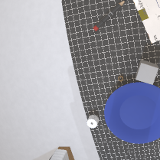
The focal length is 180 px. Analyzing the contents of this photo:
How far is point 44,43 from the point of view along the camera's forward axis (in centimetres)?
148.4

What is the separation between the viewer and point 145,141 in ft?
1.478

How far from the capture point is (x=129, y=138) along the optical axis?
465 millimetres

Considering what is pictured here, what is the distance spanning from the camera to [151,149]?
47.3cm

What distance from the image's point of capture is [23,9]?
4.792 feet

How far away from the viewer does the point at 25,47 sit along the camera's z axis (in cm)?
155.0

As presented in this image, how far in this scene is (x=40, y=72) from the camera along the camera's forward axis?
61.95 inches
